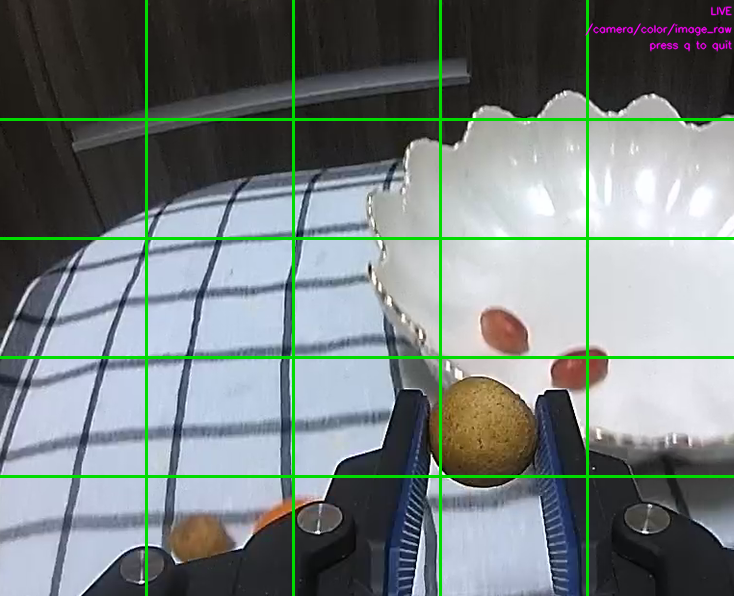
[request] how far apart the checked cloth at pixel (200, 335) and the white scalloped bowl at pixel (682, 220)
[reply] 32.1 centimeters
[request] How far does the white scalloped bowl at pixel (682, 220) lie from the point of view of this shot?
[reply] 35.2 centimeters
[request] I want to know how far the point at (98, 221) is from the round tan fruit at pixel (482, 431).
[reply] 90.5 centimeters
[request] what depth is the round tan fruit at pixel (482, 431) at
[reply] 10.9 centimeters
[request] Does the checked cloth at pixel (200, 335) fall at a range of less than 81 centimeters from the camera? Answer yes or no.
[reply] yes
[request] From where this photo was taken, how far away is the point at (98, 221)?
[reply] 87.8 centimeters
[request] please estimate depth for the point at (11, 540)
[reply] 25.9 centimeters
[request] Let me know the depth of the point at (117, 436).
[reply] 30.7 centimeters
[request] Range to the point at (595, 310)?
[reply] 32.0 centimeters
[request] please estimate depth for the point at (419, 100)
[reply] 78.1 centimeters
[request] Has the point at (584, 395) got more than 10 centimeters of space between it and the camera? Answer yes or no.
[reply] yes
